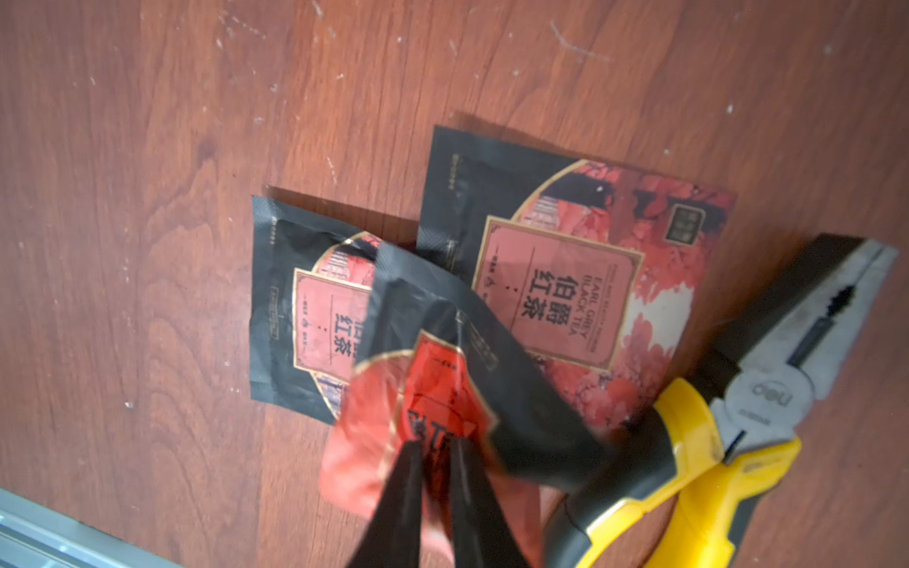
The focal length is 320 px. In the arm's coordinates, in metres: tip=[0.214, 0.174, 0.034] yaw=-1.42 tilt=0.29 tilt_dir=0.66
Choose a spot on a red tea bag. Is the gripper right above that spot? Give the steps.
Red tea bag: pixel (442, 373)
Spot straight below the gripper: (443, 461)
Offset right in the picture ≈ -0.001 m
Offset up in the picture ≈ 0.023 m
Picture right, in the arm's axes = (cos(yaw), sin(yaw)) = (cos(-1.42), sin(-1.42)) = (0.150, -0.989)
Picture up, in the arm's axes = (-sin(yaw), cos(yaw)) = (0.989, 0.150)
Move = offset right × picture right + offset up × picture up = -0.001 × (0.150, -0.989) + 0.023 × (0.989, 0.150) = (0.023, 0.004) m
Goal = tip + move = (0.214, 0.174) + (0.023, 0.004) = (0.237, 0.178) m
Length of the move = √(0.023² + 0.004²) = 0.023 m
Lined up (within 0.02 m)? 0.023 ≥ 0.02, so no
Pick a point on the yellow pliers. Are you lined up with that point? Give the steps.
Yellow pliers: pixel (737, 417)
Spot straight below the gripper: (443, 461)
Offset right in the picture ≈ 0.083 m
Offset up in the picture ≈ 0.015 m
Picture right, in the arm's axes = (cos(yaw), sin(yaw)) = (cos(-1.42), sin(-1.42)) = (0.150, -0.989)
Picture up, in the arm's axes = (-sin(yaw), cos(yaw)) = (0.989, 0.150)
Move = offset right × picture right + offset up × picture up = 0.083 × (0.150, -0.989) + 0.015 × (0.989, 0.150) = (0.027, -0.080) m
Goal = tip + move = (0.214, 0.174) + (0.027, -0.080) = (0.241, 0.094) m
Length of the move = √(0.027² + (-0.080)²) = 0.084 m
Lined up (within 0.02 m)? 0.084 ≥ 0.02, so no
